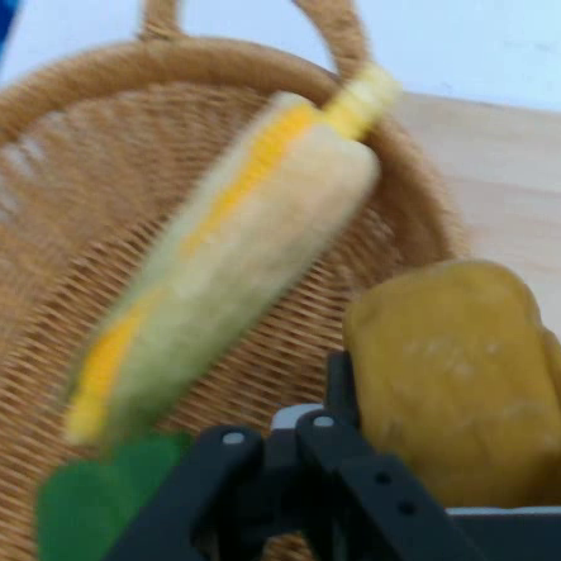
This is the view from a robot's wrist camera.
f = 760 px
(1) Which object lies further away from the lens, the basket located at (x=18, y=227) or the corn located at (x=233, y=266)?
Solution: basket
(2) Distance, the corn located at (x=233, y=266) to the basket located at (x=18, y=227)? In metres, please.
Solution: 0.137
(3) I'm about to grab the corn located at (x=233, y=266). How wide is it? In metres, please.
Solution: 0.052
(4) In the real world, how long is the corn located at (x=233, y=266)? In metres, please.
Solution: 0.204
